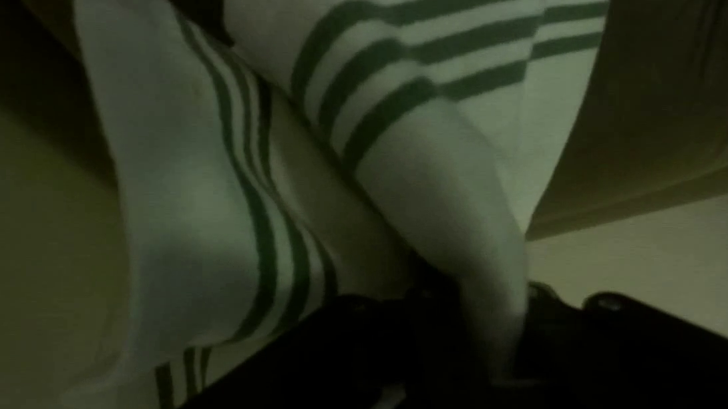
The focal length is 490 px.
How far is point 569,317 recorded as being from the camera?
11.3 centimetres

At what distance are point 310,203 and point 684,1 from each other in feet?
0.78

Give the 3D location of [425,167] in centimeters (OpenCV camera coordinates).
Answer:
(1.4, -0.9, 11.6)

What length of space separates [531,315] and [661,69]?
0.19 metres

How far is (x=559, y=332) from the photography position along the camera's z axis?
101mm

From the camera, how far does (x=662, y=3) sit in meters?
0.26

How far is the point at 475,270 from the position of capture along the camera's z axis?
0.12m

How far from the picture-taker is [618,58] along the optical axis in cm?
25.0

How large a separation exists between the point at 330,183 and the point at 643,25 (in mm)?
209

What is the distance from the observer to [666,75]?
0.800ft

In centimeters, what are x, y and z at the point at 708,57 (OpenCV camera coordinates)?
(16.8, -7.2, 23.9)

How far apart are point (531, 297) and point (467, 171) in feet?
0.12

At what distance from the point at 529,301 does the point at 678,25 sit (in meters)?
0.21

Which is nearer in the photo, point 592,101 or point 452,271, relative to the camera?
point 452,271

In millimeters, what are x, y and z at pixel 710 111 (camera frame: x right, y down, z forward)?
(170, -46, 242)

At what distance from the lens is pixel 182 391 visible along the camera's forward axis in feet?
0.47

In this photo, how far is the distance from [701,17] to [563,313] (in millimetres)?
217

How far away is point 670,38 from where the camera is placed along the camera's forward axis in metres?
0.25

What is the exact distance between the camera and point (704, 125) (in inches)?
9.65
